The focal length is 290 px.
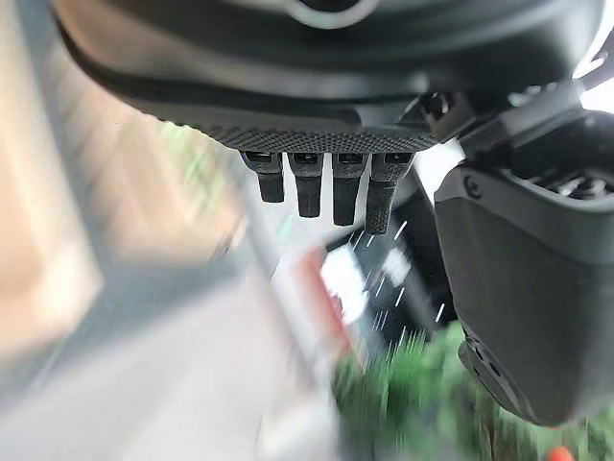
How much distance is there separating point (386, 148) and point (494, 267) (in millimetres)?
43

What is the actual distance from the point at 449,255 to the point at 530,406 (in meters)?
0.041

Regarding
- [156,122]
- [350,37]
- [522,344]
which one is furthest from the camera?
[156,122]

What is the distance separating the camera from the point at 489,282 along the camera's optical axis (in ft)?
0.219

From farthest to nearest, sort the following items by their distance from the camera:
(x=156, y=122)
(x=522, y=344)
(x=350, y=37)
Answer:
(x=156, y=122)
(x=522, y=344)
(x=350, y=37)

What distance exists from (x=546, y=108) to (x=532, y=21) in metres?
0.015

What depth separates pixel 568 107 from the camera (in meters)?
0.048

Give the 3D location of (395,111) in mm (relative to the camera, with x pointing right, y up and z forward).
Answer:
(13, 23, 54)

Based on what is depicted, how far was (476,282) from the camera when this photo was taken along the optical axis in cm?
7.1

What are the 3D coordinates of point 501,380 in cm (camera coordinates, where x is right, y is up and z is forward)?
(4.9, -3.9, 8.0)

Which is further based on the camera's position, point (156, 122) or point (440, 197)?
point (156, 122)

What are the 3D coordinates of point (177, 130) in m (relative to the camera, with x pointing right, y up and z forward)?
(-0.342, 0.258, 0.688)

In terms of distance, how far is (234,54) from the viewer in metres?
0.044

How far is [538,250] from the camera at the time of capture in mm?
52

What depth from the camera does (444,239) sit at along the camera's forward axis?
78 mm

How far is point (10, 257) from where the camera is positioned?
29.5cm

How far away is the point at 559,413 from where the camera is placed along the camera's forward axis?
6.4 cm

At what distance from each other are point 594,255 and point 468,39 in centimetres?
3.8

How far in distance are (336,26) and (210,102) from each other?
0.026 meters

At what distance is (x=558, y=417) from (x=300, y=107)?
8.6cm

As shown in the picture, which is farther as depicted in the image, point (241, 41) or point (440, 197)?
point (440, 197)

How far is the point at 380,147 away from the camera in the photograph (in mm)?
85

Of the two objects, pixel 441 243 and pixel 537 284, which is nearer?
pixel 537 284
